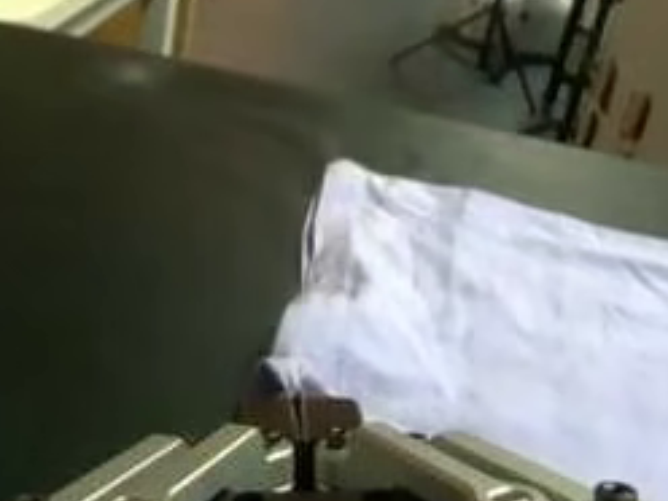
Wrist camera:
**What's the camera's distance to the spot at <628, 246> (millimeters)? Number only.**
463

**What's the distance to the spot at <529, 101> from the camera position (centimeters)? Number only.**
338.8

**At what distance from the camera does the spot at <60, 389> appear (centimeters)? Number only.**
28.9

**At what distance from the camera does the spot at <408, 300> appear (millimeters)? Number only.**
372

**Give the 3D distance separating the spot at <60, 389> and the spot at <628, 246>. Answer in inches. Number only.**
11.8

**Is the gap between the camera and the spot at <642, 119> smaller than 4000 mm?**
Yes

